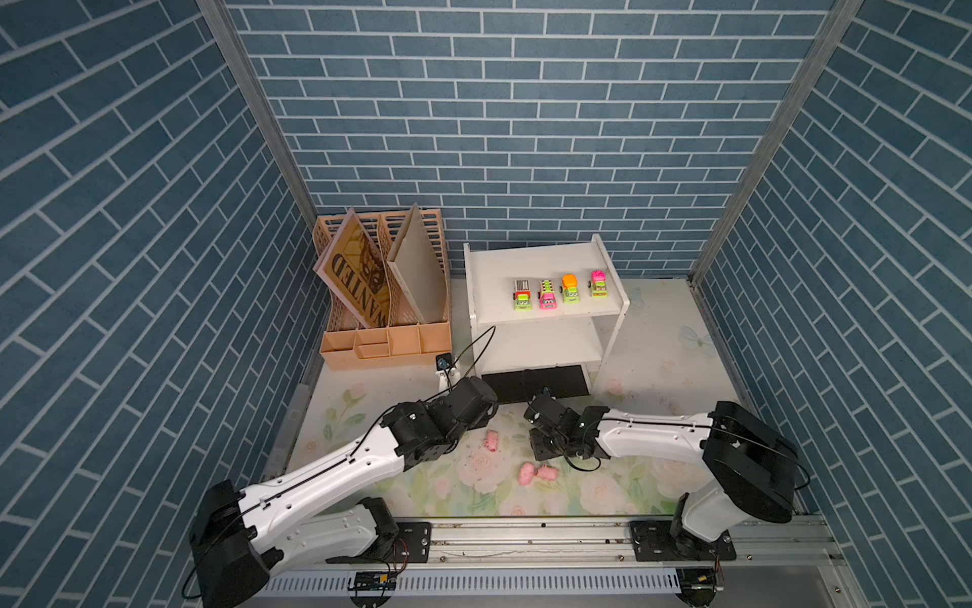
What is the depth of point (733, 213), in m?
1.073
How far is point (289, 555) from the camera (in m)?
0.482
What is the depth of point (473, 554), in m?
0.740
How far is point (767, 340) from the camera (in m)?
0.939
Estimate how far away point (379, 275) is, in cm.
105.9
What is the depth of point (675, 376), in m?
1.015
